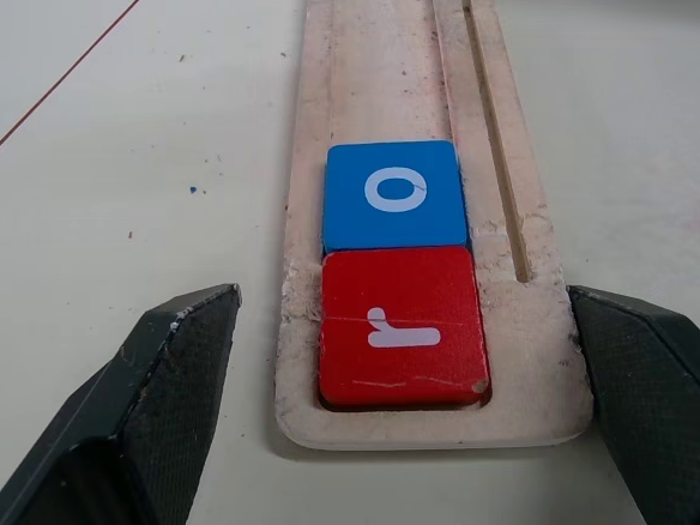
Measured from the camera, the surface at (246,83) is fifteen centimetres away.
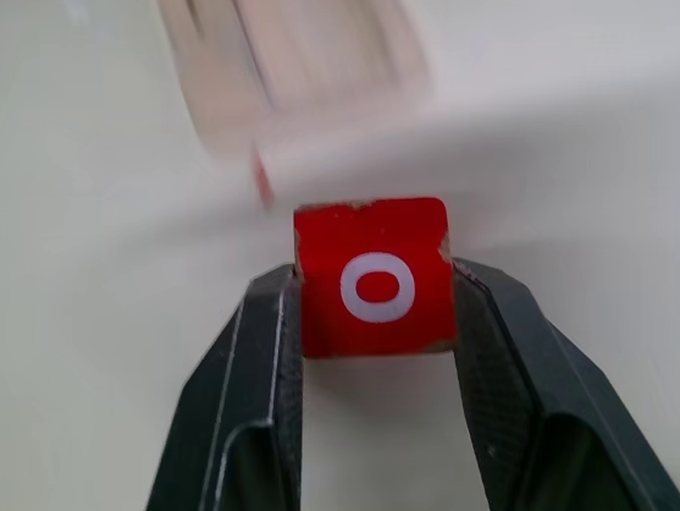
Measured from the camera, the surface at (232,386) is six centimetres away.
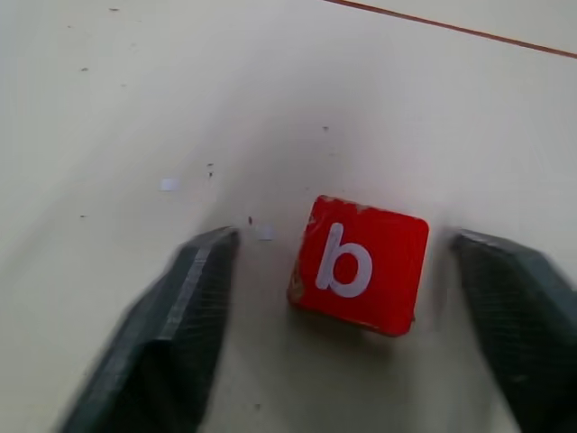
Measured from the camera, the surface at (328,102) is twelve centimetres away.
